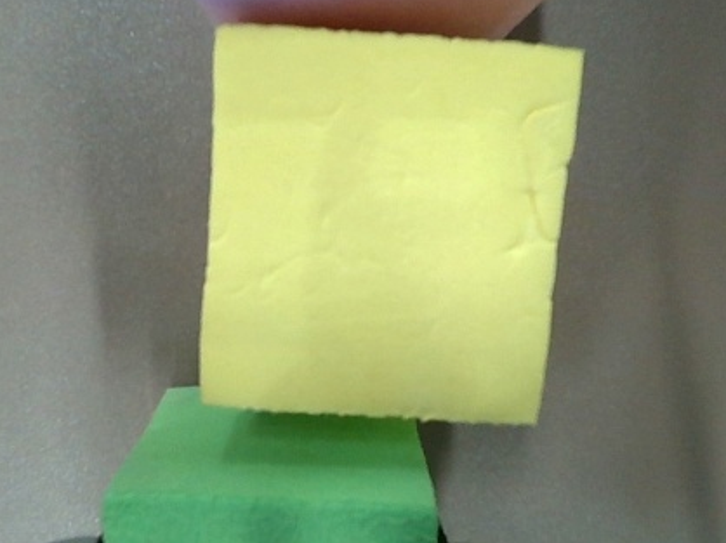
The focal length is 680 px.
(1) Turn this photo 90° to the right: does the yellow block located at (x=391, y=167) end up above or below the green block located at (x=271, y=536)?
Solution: Below
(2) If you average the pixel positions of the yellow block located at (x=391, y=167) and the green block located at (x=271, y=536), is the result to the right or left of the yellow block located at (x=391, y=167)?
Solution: Left
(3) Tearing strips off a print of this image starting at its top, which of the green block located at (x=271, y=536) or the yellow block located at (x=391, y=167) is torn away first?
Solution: The yellow block
